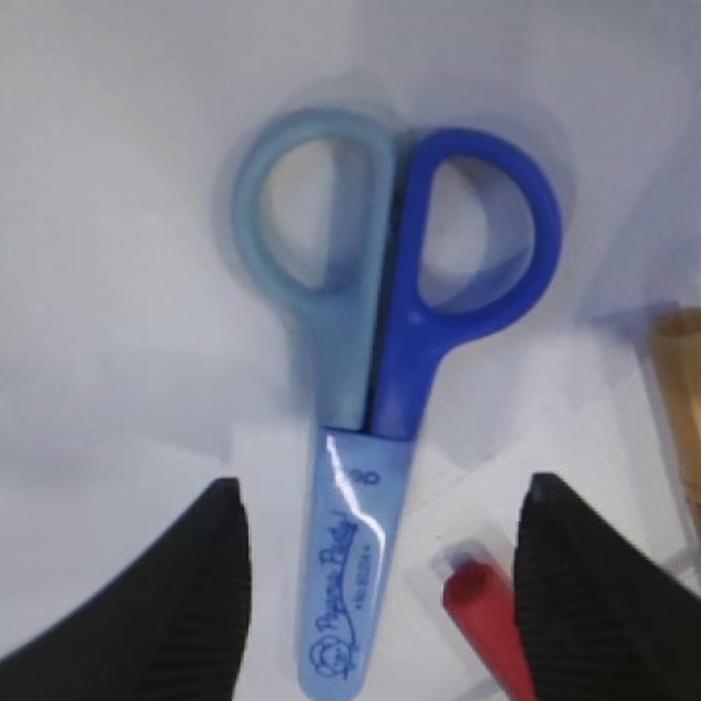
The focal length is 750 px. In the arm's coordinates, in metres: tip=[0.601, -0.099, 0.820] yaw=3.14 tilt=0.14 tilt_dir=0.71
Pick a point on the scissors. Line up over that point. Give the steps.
Scissors: pixel (379, 338)
Going straight down, the gripper lands at: (385, 440)
Gap right in the image ≈ -0.002 m
Gap up in the image ≈ 0.018 m
Image right, in the arm's axes = (cos(yaw), sin(yaw)) = (cos(3.14), sin(3.14)) = (-1.000, 0.002)
Image up, in the arm's axes = (-sin(yaw), cos(yaw)) = (-0.002, -1.000)
Move = gap right · image right + gap up · image up = -0.002 · (-1.000, 0.002) + 0.018 · (-0.002, -1.000) = (0.002, -0.018) m
New position = tip + move = (0.601, -0.099) + (0.002, -0.018) = (0.603, -0.117) m
Length of the move = √(0.002² + (-0.018)²) = 0.018 m
Already lined up (within 0.02 m)? 0.018 < 0.02, so yes
